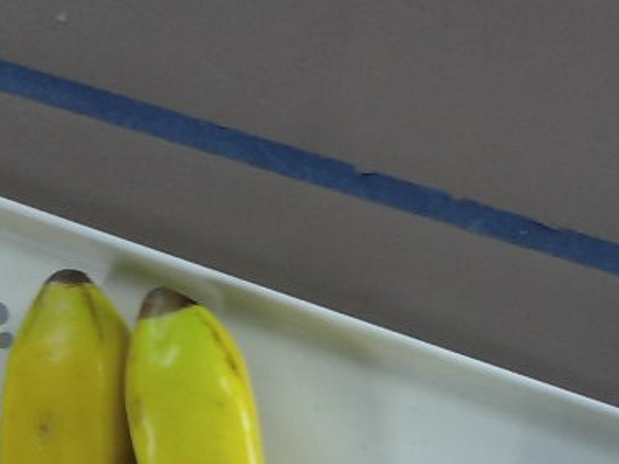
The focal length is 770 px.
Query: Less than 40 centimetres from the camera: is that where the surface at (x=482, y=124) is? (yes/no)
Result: Yes
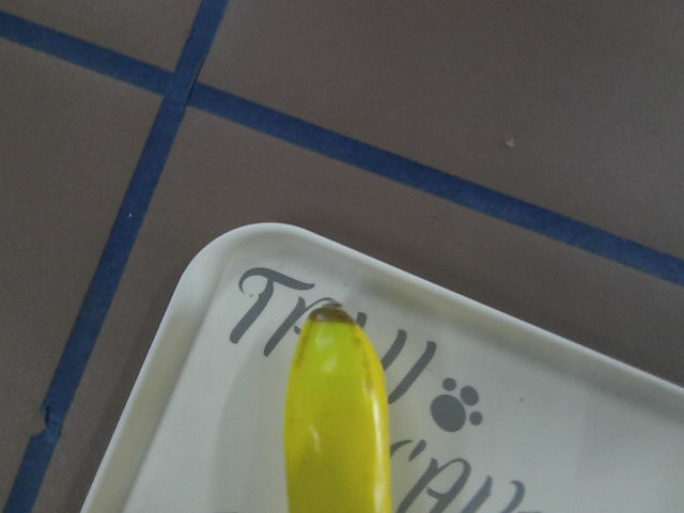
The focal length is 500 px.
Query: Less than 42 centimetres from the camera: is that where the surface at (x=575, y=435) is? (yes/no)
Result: Yes
